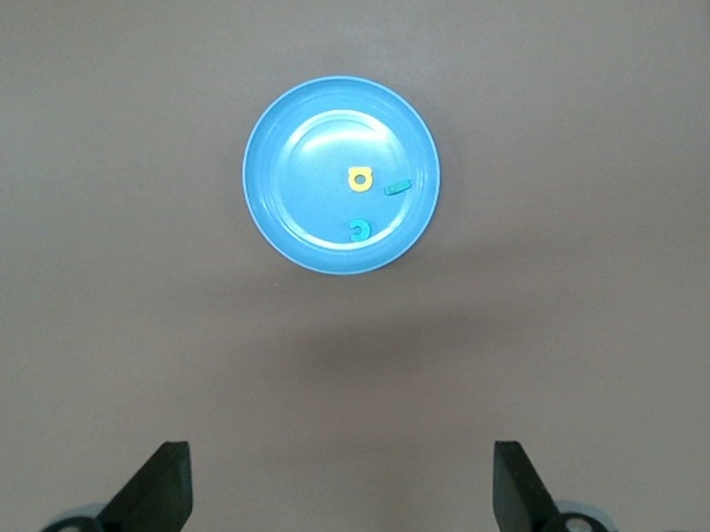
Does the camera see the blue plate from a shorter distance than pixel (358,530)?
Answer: Yes
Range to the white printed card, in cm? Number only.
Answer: Not in frame
